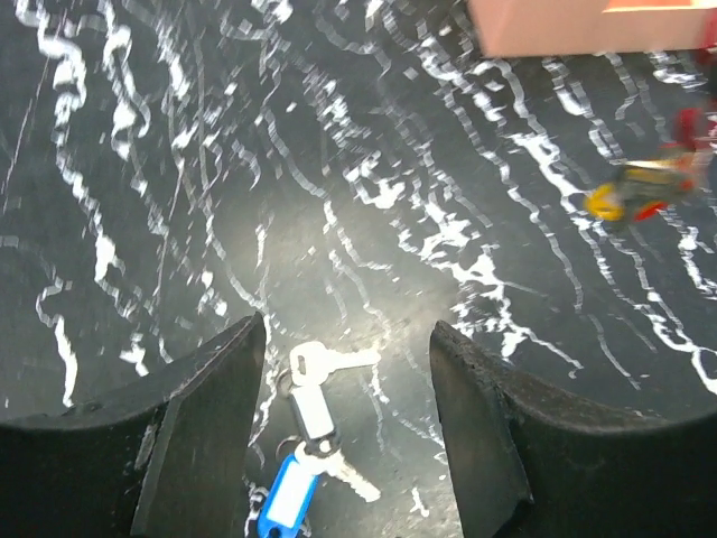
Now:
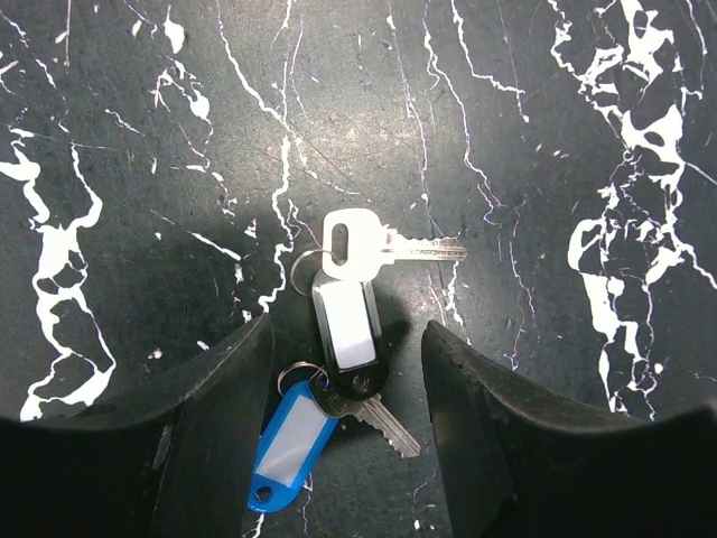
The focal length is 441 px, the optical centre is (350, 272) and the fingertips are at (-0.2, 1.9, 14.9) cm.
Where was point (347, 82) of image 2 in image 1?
[293, 283]
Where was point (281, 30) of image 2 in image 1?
[258, 265]
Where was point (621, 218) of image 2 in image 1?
[471, 321]
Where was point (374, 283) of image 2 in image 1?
[326, 387]
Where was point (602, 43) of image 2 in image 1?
[426, 235]
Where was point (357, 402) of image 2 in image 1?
[327, 460]
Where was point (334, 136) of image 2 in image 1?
[291, 310]
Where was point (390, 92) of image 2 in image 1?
[316, 283]
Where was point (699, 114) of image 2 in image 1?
[500, 255]
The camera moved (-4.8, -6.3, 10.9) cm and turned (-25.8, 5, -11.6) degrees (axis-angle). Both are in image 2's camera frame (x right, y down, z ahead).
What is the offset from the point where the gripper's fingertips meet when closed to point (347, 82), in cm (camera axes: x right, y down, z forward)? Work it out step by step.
Match in image 1: (293, 283)
Lens distortion: small
With the camera's turn undone = (293, 283) rotated by (25.8, -5, 11.6) degrees = (266, 54)
Disparity in x = 266 - 347 = -81 px
Pixels from centre = 266 - 350 = -84 px
Depth = (focal length × move right - pixels from centre × move ahead) / disparity = (441 × (-4.8) - (-84) × 10.9) / (-81) = (-2116.8 - (-915.6)) / (-81) = -1201.2 / (-81) = 14.8 cm
Right of the camera = (x - centre x) × depth / focal length = (347 - 350) × 14.8 / 441 = -0.1 cm
Down from the camera = (y - centre y) × depth / focal length = (82 - 272) × 14.8 / 441 = -6.4 cm
Offset = (right, down, depth) - fingertips = (-0.1, -6.4, 14.8) - (-0.2, 1.9, 14.9) = (0.1, -8.3, -0.1) cm
Between the fingers? no
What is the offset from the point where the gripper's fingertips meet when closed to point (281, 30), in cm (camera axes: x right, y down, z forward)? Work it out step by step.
Match in image 1: (258, 265)
Lens distortion: small
With the camera's turn undone = (258, 265) rotated by (25.8, -5, 11.6) degrees = (228, 21)
Disparity in x = 228 - 281 = -53 px
Pixels from centre = 228 - 350 = -122 px
Depth = (focal length × move right - pixels from centre × move ahead) / disparity = (441 × (-4.8) - (-122) × 10.9) / (-53) = (-2116.8 - (-1329.8)) / (-53) = -787 / (-53) = 14.8 cm
Right of the camera = (x - centre x) × depth / focal length = (281 - 350) × 14.8 / 441 = -2.3 cm
Down from the camera = (y - centre y) × depth / focal length = (30 - 272) × 14.8 / 441 = -8.1 cm
Offset = (right, down, depth) - fingertips = (-2.3, -8.1, 14.8) - (-0.2, 1.9, 14.9) = (-2.1, -10.0, -0.1) cm
Between the fingers? no
